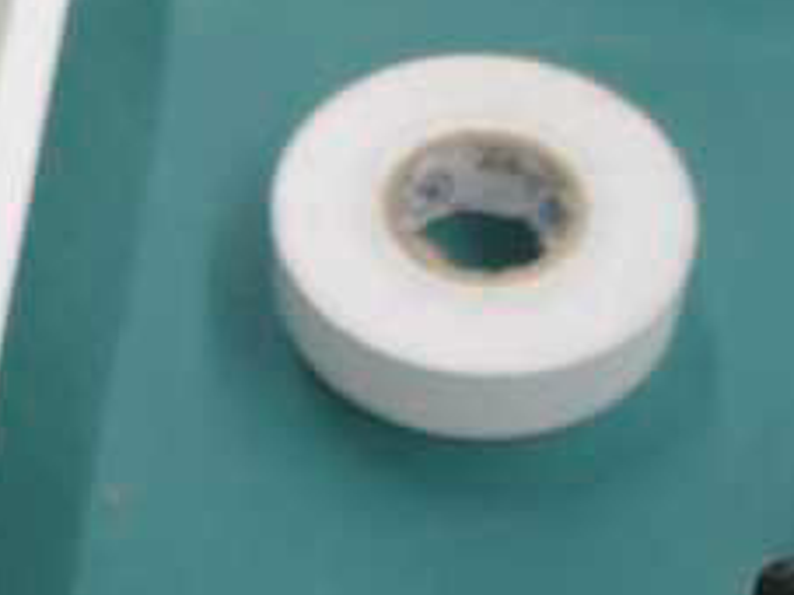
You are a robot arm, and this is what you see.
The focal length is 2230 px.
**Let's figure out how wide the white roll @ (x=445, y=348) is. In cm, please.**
about 7 cm

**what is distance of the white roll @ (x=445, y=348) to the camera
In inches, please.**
about 15 in

